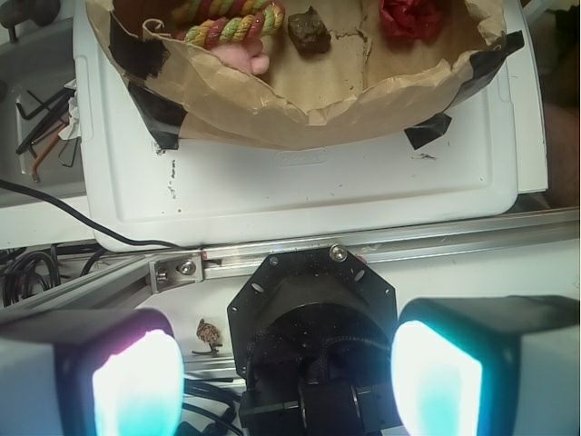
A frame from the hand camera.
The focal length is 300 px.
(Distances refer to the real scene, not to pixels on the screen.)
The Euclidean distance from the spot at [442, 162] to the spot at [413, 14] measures 13.5 cm.
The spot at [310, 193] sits 28.7 cm from the camera.
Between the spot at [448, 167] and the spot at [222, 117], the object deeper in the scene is the spot at [448, 167].
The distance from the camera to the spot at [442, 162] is 28.6 cm.
